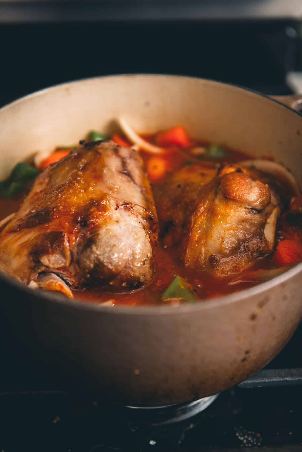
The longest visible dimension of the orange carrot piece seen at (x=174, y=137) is thirty-one millimetres.
